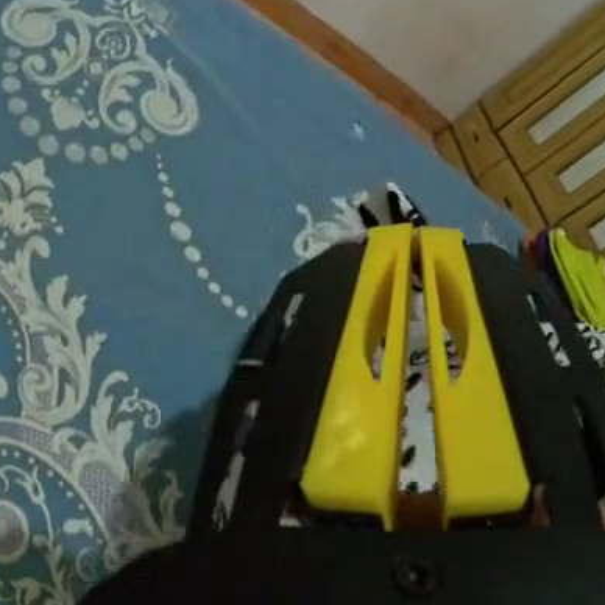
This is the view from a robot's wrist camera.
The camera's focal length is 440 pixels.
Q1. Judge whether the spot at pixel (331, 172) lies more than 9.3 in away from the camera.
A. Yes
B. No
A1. A.

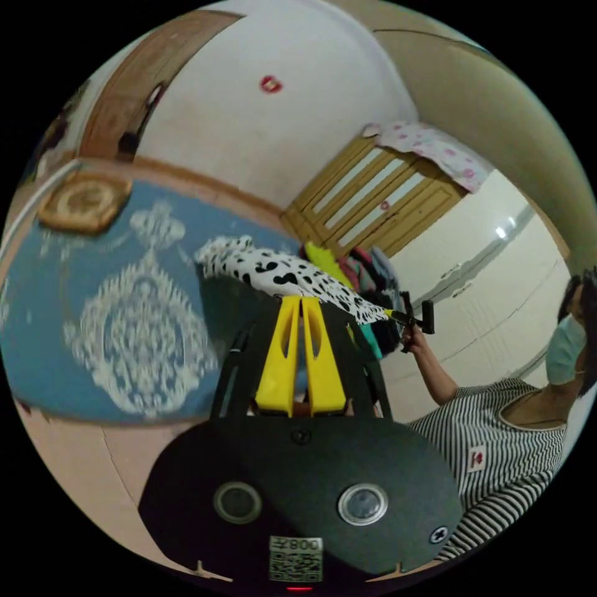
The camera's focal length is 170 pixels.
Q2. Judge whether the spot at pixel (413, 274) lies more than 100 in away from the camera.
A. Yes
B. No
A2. B.

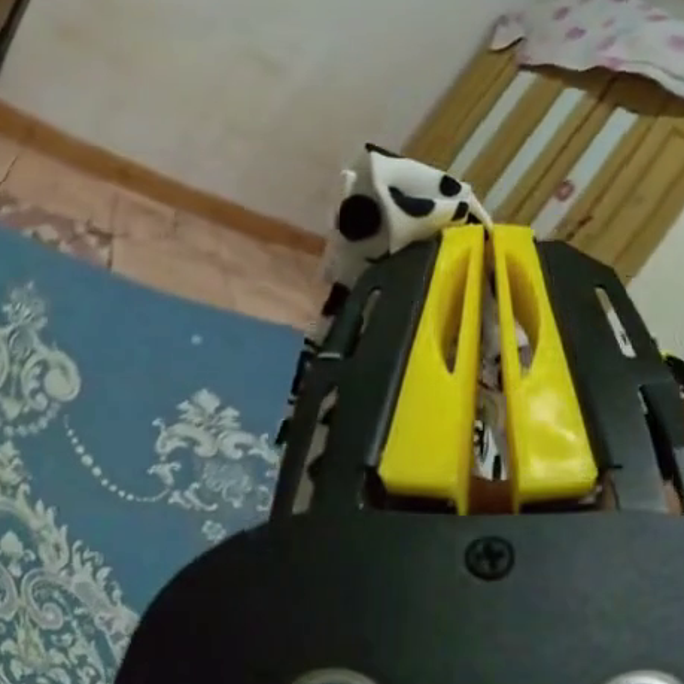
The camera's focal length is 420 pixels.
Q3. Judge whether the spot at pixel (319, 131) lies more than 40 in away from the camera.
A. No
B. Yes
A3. B.

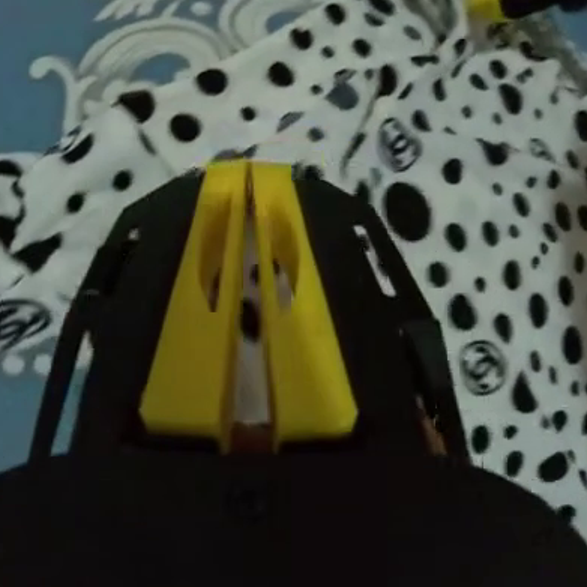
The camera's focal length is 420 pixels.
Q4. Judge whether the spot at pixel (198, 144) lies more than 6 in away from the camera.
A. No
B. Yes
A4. B.

